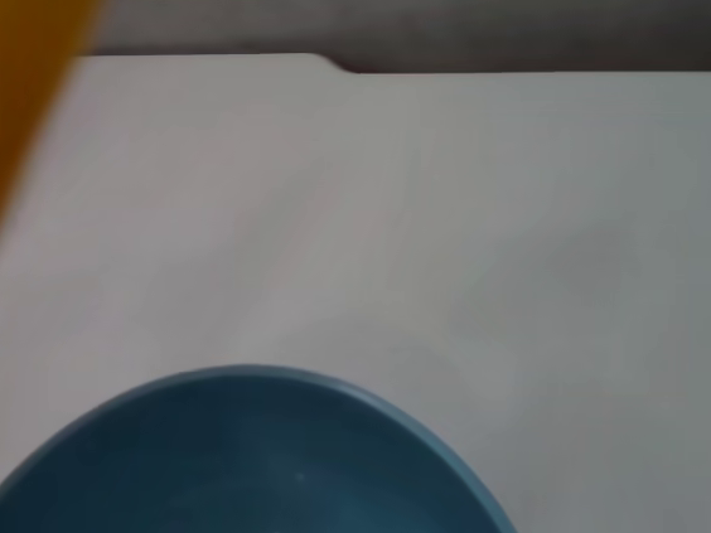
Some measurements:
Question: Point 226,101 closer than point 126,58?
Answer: yes

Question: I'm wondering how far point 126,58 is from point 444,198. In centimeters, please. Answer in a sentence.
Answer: The 3D distance between point 444,198 and point 126,58 comes to 35.8 centimetres.

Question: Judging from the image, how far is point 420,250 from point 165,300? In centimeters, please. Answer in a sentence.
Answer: The estimated distance from point 165,300 to point 420,250 is 15.6 centimetres.

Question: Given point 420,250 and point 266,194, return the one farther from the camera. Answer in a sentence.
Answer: Of the pair point 420,250 and point 266,194, the one farther out is point 266,194.

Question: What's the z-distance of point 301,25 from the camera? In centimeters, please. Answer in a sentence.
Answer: The distance between the lens and point 301,25 is 55.6 centimetres.

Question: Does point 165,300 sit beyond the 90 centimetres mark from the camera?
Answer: no

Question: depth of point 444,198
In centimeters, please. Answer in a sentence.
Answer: Point 444,198 appears at a camera distance of 43.2 centimetres.

